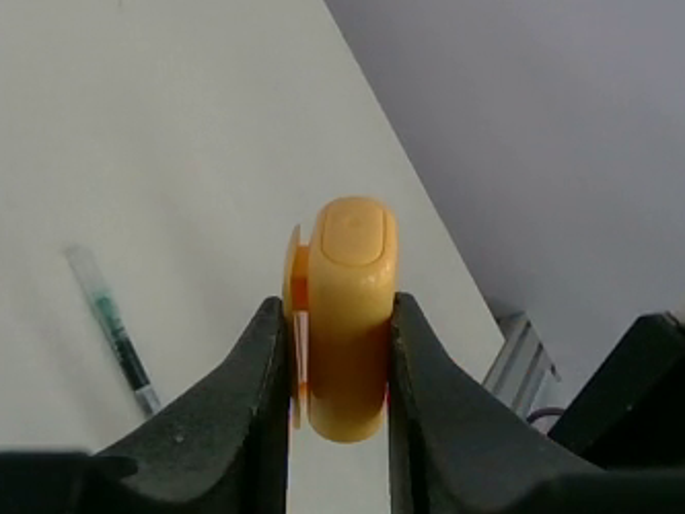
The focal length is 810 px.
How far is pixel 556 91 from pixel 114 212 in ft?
1.610

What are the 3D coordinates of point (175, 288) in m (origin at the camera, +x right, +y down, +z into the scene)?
(-0.101, 0.019, 0.490)

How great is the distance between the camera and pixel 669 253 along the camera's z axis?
0.807 m

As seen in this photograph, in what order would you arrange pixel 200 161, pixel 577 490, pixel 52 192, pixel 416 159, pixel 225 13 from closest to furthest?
pixel 577 490 < pixel 52 192 < pixel 200 161 < pixel 225 13 < pixel 416 159

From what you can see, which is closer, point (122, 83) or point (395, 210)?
point (122, 83)

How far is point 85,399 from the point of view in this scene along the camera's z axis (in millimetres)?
413

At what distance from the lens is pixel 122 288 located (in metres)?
0.456

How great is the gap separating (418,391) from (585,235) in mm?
777

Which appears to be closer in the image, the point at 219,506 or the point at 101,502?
the point at 101,502

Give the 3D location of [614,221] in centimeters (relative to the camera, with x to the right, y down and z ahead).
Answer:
(27.6, -3.7, 81.7)

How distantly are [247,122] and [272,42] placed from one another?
107 mm

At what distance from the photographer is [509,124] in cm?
82.2

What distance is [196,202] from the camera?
53.0 centimetres

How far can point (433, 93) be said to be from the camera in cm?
84.3

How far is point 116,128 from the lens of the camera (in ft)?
1.624

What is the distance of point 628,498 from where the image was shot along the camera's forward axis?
0.034 m

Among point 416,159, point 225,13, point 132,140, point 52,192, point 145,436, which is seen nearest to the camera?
point 145,436

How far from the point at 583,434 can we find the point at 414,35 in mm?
616

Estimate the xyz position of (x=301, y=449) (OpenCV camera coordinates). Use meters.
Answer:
(-0.027, 0.125, 0.532)

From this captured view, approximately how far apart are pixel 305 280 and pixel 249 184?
18.09 inches

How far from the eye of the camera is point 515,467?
7.5 cm

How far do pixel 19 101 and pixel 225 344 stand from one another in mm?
188

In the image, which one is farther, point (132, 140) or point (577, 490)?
point (132, 140)
